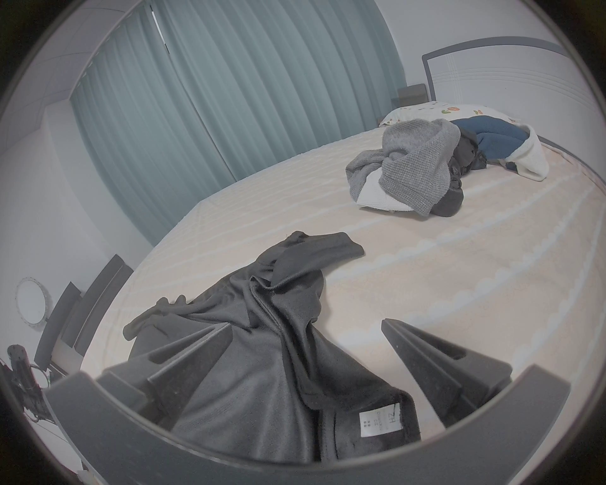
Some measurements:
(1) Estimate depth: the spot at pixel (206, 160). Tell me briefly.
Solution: Roughly 1.231 m from the viewpoint.
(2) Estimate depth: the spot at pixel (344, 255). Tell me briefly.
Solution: Roughly 0.192 m from the viewpoint.
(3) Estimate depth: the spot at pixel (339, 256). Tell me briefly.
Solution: Roughly 0.190 m from the viewpoint.
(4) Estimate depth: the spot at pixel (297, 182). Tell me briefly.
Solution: Roughly 0.515 m from the viewpoint.
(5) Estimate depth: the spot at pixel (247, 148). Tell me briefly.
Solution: Roughly 1.205 m from the viewpoint.
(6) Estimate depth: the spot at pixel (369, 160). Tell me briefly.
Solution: Roughly 0.292 m from the viewpoint.
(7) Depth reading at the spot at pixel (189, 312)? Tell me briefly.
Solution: Roughly 0.201 m from the viewpoint.
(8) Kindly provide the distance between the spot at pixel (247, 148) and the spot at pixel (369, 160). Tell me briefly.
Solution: I'd say 1.247 m.
